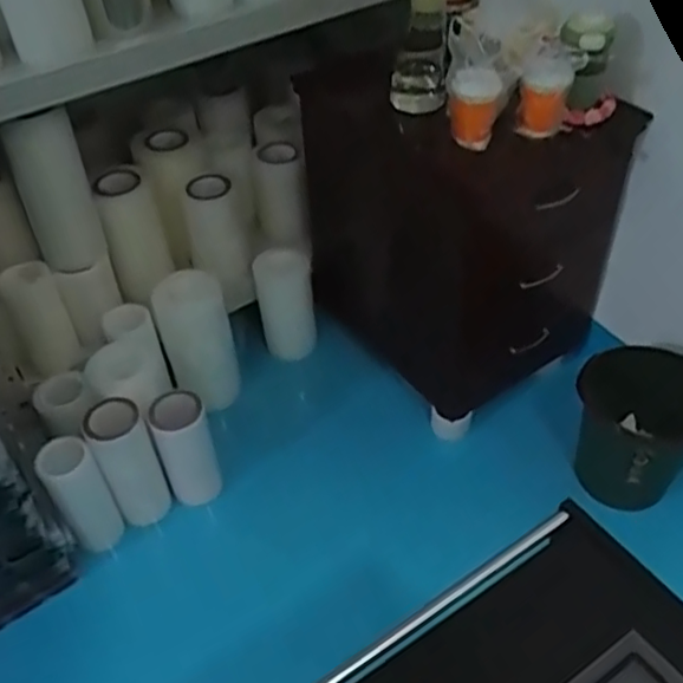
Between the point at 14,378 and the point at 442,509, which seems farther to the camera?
the point at 442,509

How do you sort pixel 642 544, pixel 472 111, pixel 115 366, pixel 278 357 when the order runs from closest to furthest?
pixel 472 111 → pixel 115 366 → pixel 642 544 → pixel 278 357

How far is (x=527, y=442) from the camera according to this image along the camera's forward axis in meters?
1.857

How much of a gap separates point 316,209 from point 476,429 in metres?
0.647

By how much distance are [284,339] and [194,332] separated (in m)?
0.430

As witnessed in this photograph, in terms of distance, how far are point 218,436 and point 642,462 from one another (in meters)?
0.989

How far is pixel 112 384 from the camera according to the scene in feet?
4.939

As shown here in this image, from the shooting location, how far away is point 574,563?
879mm

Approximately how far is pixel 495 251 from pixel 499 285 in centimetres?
7.7

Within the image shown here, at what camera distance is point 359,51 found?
1480mm

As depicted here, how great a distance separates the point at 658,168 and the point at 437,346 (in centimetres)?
59.4

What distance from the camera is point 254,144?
1.917 metres

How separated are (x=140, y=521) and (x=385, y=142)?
0.969 metres

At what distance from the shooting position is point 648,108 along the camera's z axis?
1390 mm

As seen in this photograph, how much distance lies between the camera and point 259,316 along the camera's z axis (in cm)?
188.6

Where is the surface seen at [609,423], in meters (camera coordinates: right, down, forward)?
(0.553, 0.170, 1.505)

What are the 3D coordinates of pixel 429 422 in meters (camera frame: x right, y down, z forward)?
(0.205, 0.189, 1.698)

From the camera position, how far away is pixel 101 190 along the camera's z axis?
171.1cm

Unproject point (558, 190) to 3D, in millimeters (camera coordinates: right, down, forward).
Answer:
(406, -282, 1363)

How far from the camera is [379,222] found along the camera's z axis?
5.456 ft

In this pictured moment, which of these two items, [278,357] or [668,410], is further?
[278,357]

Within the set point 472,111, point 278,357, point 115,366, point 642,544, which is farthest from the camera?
point 278,357
